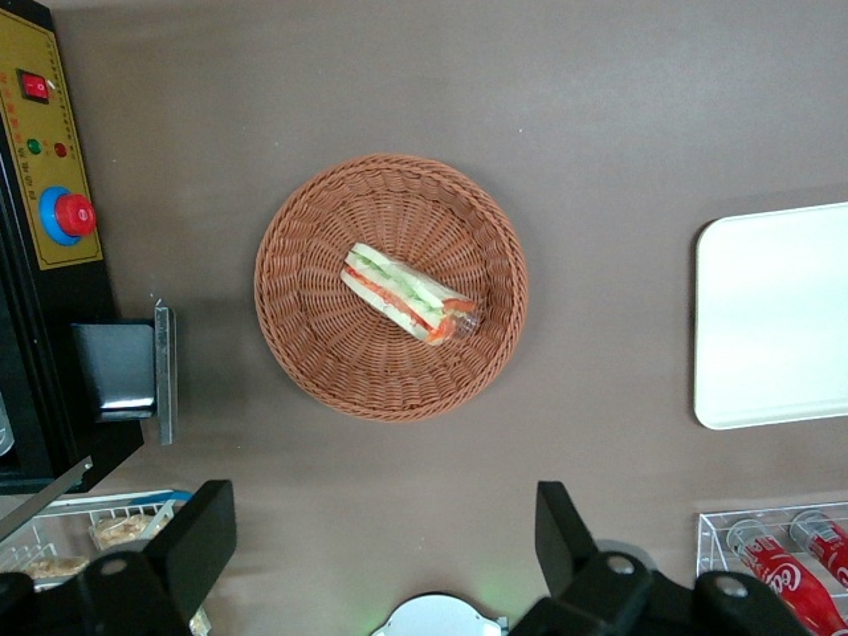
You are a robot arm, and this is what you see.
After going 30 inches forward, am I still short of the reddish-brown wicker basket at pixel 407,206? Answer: no
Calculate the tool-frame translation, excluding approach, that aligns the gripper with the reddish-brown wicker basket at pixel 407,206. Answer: 0.3 inches to the left, 4.5 inches up
